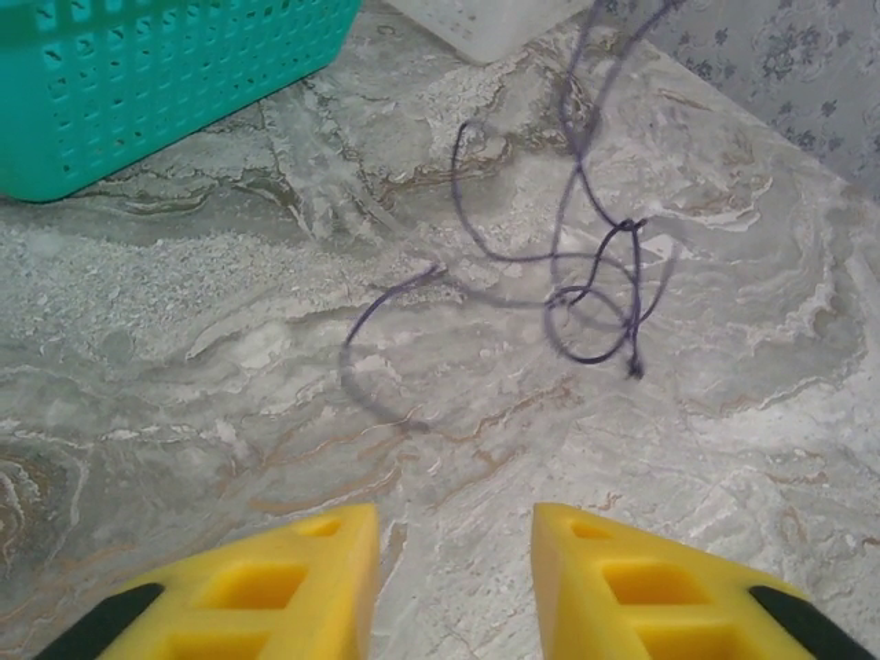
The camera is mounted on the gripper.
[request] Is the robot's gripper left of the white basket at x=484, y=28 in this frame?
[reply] Yes
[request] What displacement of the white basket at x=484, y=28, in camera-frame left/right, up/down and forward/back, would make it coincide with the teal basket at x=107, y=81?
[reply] 6 inches left, then 4 inches down, then 6 inches back
